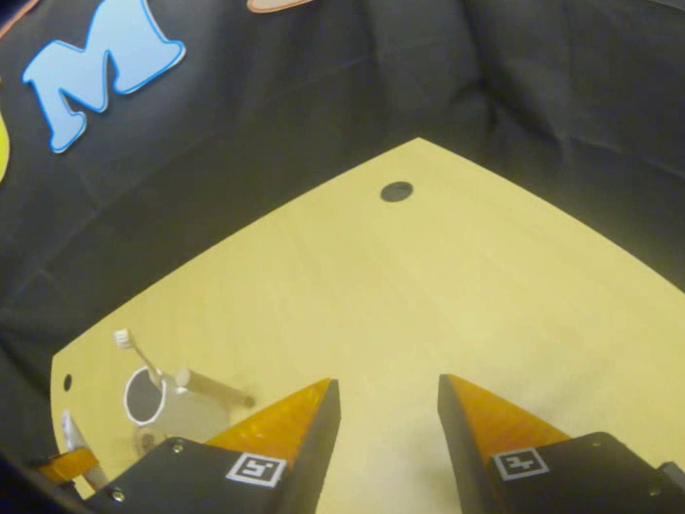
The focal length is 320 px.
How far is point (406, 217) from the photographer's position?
1.555 feet

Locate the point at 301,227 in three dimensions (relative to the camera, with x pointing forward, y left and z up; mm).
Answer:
(561, 72, 60)

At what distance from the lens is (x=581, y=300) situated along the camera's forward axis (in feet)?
0.879

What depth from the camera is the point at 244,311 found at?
0.461 metres

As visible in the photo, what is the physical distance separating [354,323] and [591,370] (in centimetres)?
26.8

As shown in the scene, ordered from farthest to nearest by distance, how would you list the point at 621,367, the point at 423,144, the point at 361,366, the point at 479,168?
the point at 423,144, the point at 479,168, the point at 361,366, the point at 621,367

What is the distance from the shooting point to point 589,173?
465 millimetres

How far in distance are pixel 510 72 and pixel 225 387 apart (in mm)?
767

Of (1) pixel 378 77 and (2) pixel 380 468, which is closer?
(2) pixel 380 468

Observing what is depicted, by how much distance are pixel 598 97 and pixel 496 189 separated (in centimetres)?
28.3

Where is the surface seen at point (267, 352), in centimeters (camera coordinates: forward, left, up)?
(39.0, 9.8, -13.6)

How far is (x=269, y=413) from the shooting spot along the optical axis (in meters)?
0.109

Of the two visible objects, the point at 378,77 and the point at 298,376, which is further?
the point at 378,77

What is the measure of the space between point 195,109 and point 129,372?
1.828 ft

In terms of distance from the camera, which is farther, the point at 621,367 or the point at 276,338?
the point at 276,338

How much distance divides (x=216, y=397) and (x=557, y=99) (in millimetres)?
746

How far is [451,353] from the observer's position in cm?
29.6

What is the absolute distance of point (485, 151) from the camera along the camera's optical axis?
2.326 feet

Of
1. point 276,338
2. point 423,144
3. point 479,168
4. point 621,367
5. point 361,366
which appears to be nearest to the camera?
point 621,367

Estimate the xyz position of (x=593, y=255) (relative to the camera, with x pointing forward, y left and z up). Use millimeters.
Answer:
(295, -293, 7)

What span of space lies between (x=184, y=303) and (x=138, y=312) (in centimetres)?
18.0

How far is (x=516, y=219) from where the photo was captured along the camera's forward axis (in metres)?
0.386

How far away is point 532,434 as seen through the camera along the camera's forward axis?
0.078 m
